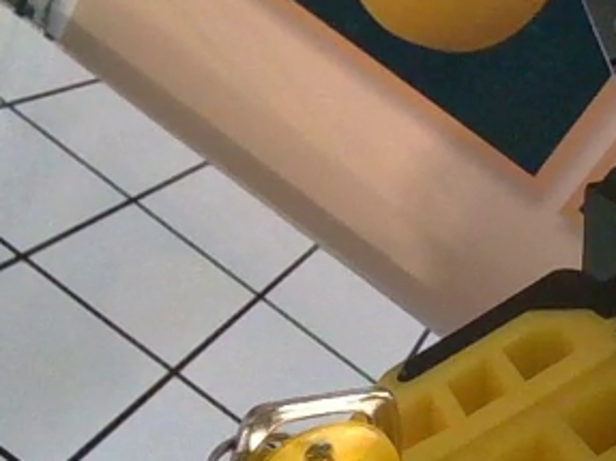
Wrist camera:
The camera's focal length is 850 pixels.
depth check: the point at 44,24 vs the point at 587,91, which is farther The point at 44,24.
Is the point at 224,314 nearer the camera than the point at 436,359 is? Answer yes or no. No.
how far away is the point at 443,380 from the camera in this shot 13.6 cm.
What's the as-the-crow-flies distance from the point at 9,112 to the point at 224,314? 19.0 cm.
